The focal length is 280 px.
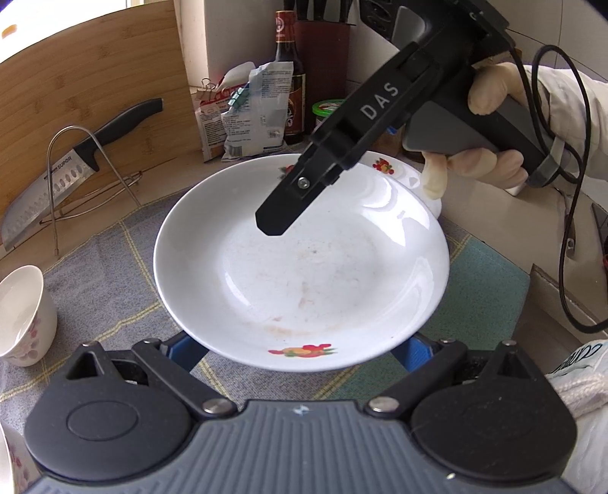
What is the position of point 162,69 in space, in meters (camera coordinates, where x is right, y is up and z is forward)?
(-0.188, 0.254, 0.290)

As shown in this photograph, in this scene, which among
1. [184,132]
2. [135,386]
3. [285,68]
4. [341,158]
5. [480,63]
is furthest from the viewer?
[285,68]

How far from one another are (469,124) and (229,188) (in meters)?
0.18

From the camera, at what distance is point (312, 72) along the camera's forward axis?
0.42 metres

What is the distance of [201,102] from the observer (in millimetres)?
404

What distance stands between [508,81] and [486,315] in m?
0.22

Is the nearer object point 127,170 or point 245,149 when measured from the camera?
point 127,170

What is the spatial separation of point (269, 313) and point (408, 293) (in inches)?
3.08

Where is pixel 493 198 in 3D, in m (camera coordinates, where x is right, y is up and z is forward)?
(0.327, 0.097, 0.394)

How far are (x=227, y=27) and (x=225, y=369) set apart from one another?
519mm

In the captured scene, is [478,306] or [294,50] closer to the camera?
[478,306]

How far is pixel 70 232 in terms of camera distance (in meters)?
0.31

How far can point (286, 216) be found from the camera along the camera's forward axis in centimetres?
13.1

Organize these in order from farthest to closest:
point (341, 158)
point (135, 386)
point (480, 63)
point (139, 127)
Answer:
1. point (139, 127)
2. point (480, 63)
3. point (341, 158)
4. point (135, 386)

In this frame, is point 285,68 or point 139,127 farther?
point 285,68

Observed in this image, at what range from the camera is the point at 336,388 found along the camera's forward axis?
19.5 centimetres

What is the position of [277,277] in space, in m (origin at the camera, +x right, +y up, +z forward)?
(-0.015, -0.013, 0.175)

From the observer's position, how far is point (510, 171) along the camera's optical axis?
0.14m

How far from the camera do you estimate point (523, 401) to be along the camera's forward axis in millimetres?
47

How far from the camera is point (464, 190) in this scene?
0.41 meters

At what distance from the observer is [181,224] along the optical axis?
173 millimetres

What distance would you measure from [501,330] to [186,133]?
448mm

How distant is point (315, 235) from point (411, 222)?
6.6 centimetres
